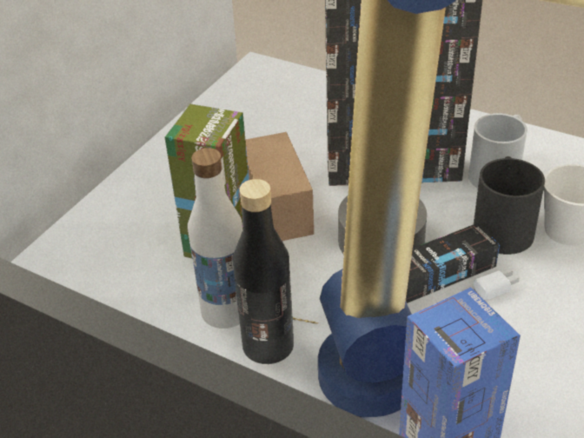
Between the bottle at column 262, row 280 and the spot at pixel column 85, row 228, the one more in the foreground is the bottle at column 262, row 280.
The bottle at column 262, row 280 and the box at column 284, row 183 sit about 23.6 centimetres from each other.
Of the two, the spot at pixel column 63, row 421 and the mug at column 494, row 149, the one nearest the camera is the spot at pixel column 63, row 421.
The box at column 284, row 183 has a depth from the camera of 111.8 centimetres.
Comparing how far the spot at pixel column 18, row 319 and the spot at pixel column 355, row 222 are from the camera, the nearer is the spot at pixel column 18, row 319.
